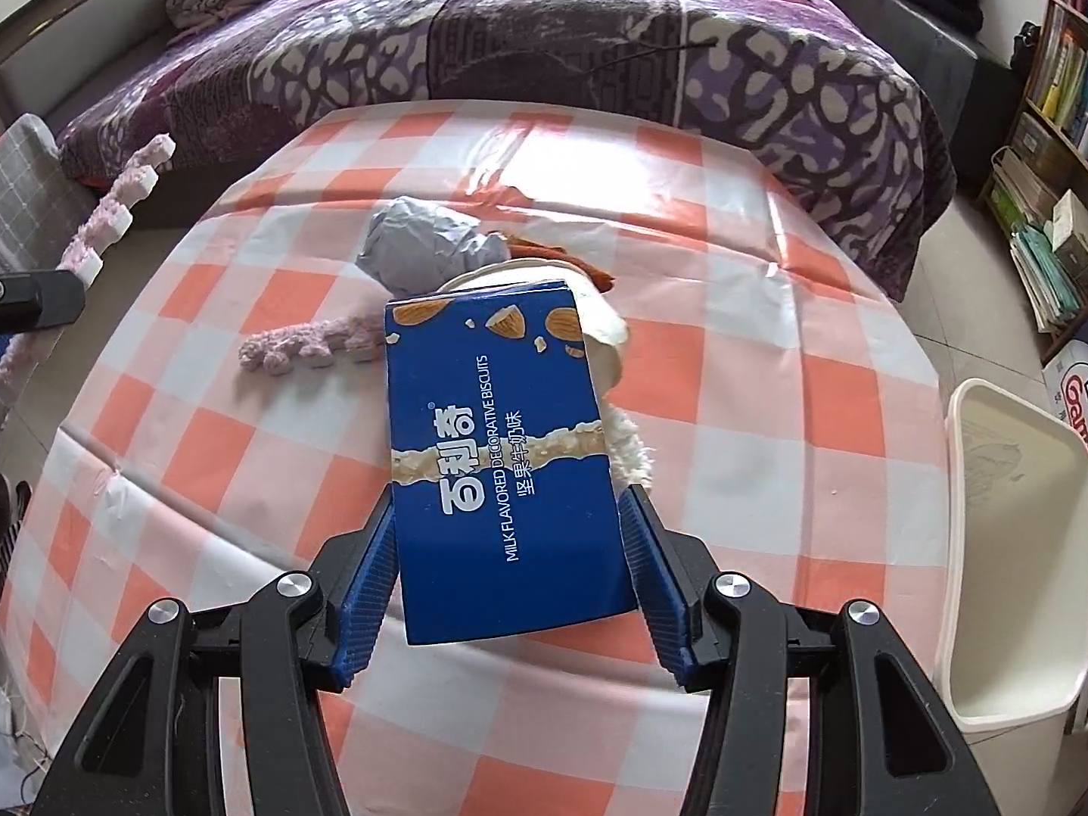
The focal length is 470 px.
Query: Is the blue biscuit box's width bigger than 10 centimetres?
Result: nope
